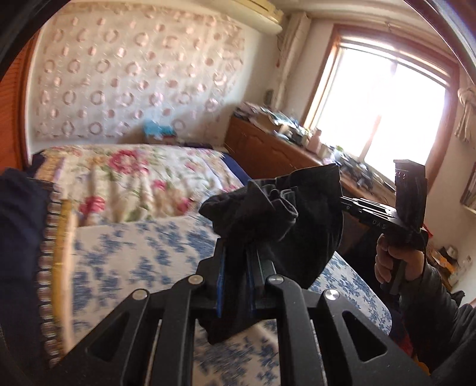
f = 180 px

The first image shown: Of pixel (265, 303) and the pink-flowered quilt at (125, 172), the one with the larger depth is the pink-flowered quilt at (125, 172).
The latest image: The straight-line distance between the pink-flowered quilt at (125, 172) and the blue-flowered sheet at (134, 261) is 0.8 m.
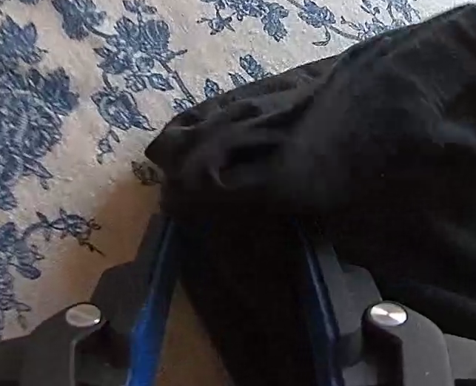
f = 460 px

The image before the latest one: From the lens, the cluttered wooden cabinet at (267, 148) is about 1.8 m away.
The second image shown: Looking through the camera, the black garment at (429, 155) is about 0.1 m away.
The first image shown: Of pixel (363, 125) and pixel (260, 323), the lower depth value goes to pixel (260, 323).
